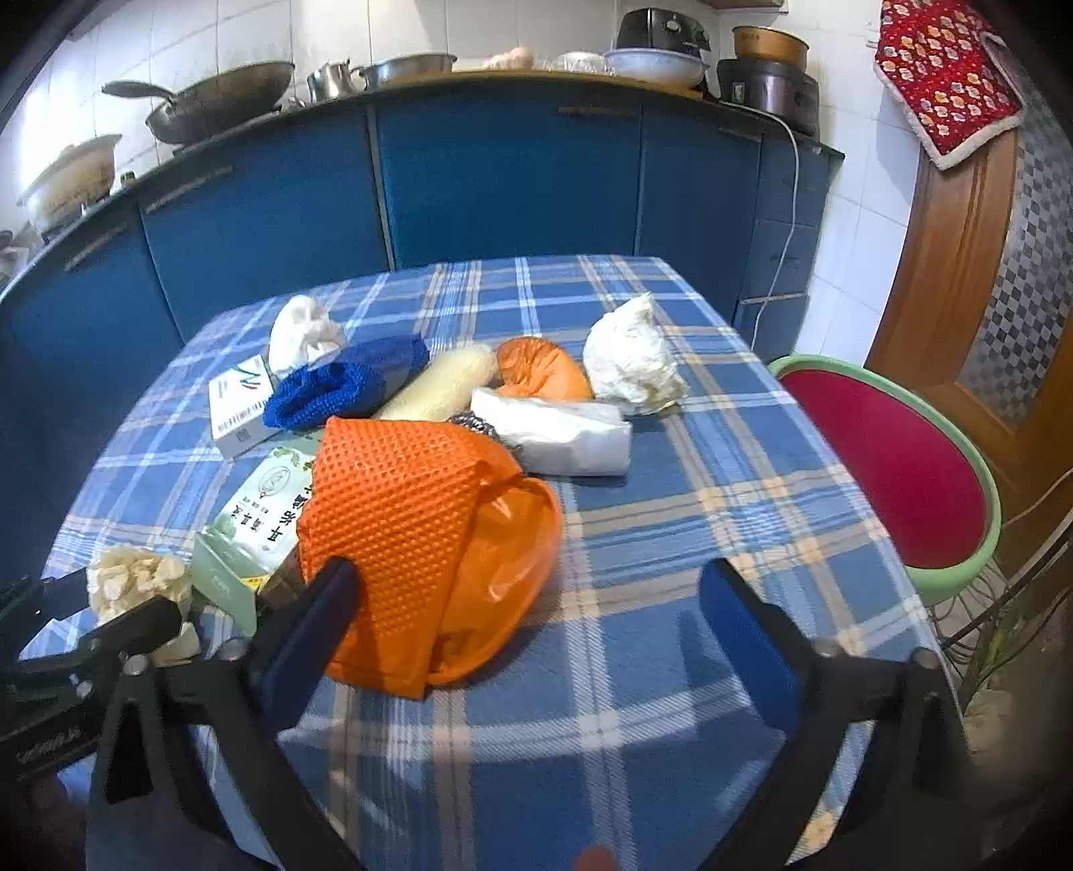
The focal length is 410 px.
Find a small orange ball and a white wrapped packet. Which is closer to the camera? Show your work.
Small orange ball: pixel (540, 366), depth ≈ 21.6 cm
White wrapped packet: pixel (557, 439), depth ≈ 17.2 cm
Depths: 17.2 < 21.6
Closer to the camera: white wrapped packet
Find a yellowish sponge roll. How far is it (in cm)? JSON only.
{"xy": [440, 382], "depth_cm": 20.3}
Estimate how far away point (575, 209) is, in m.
0.636
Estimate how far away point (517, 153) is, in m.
0.530
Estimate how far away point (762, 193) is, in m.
0.753
